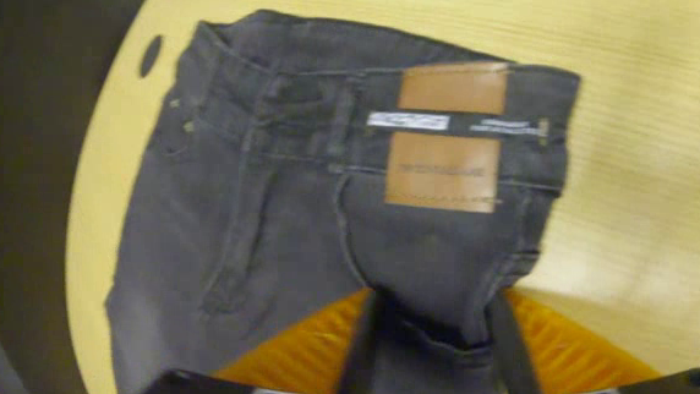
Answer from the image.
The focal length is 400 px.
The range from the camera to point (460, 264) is 14 cm.
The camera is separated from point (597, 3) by 12 cm.
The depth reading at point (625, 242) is 11 cm.
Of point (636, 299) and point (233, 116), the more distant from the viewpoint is point (233, 116).
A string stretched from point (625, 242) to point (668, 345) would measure 5 cm.
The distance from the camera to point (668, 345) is 10 cm.
